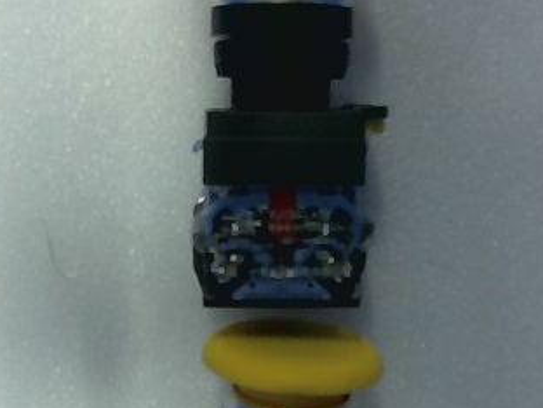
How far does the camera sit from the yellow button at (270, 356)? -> 7 in.
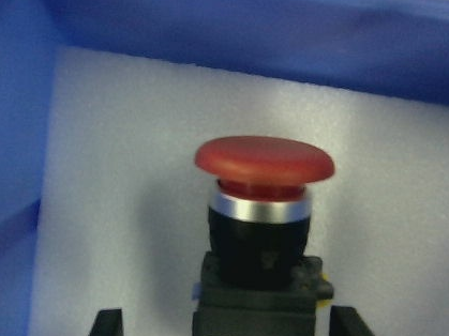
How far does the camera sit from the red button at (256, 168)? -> 5 in.
